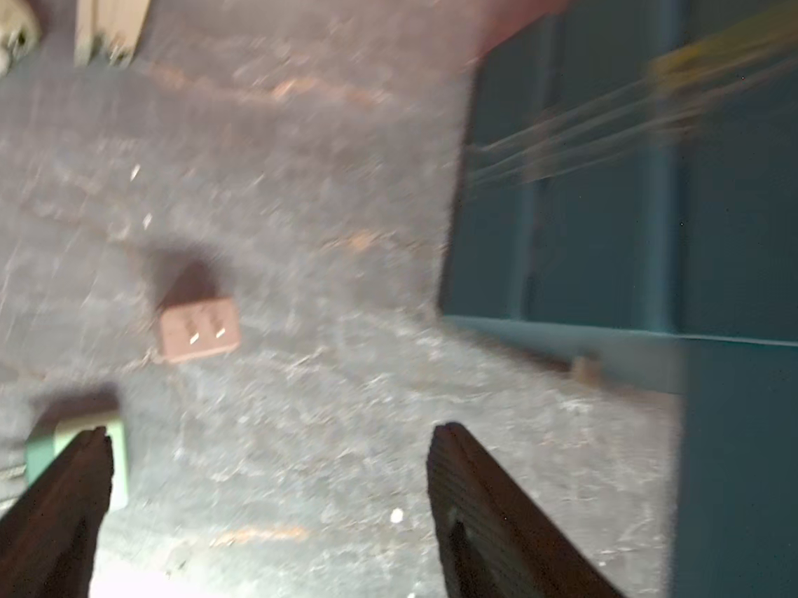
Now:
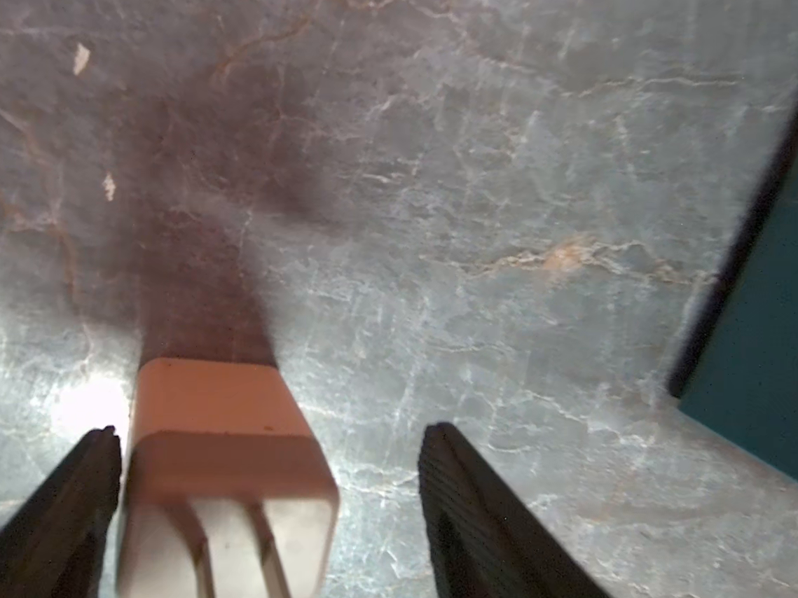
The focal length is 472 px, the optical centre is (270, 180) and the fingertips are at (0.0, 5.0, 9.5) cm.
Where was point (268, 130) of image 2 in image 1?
[210, 194]
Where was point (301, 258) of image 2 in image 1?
[230, 248]
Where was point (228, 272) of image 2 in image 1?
[197, 256]
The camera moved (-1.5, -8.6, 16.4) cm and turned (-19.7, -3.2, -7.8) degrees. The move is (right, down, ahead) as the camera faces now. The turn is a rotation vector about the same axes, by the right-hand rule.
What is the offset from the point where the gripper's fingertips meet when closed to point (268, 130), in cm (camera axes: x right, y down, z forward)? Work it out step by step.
Match in image 1: (210, 194)
Lens distortion: small
Without the rotation = (210, 194) rotated by (19.7, 3.2, 7.8) degrees = (244, 20)
Shift in y = 20 − 130 = -110 px
Pixels from centre = 20 − 180 = -160 px
Depth = (focal length × move down − pixels from centre × move ahead) ÷ shift = (472 × (-8.6) − (-160) × 16.4) ÷ (-110) = (-4059.2 − (-2624)) ÷ (-110) = -1435.2 ÷ (-110) = 13.0 cm
Right of the camera = (x − centre x) × depth ÷ focal length = (268 − 270) × 13.0 ÷ 472 = -0.1 cm
Down from the camera = (y − centre y) × depth ÷ focal length = (130 − 180) × 13.0 ÷ 472 = -1.4 cm
Offset = (right, down, depth) − fingertips = (-0.1, -1.4, 13.0) − (0.0, 5.0, 9.5) = (-0.1, -6.4, 3.5) cm
Would closing now pinch that exact spot? no
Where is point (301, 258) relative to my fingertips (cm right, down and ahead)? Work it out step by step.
Match in image 1: (230, 248)
Lens distortion: small
Without the rotation = (230, 248) rotated by (19.7, 3.2, 7.8) degrees = (259, 80)
Shift in y = 80 − 258 = -178 px
Pixels from centre = 80 − 180 = -100 px
Depth = (focal length × move down − pixels from centre × move ahead) ÷ shift = (472 × (-8.6) − (-100) × 16.4) ÷ (-178) = (-4059.2 − (-1640)) ÷ (-178) = -2419.2 ÷ (-178) = 13.6 cm
Right of the camera = (x − centre x) × depth ÷ focal length = (301 − 270) × 13.6 ÷ 472 = 0.9 cm
Down from the camera = (y − centre y) × depth ÷ focal length = (258 − 180) × 13.6 ÷ 472 = 2.2 cm
Offset = (right, down, depth) − fingertips = (0.9, 2.2, 13.6) − (0.0, 5.0, 9.5) = (0.9, -2.8, 4.1) cm
Would closing now pinch that exact spot? no
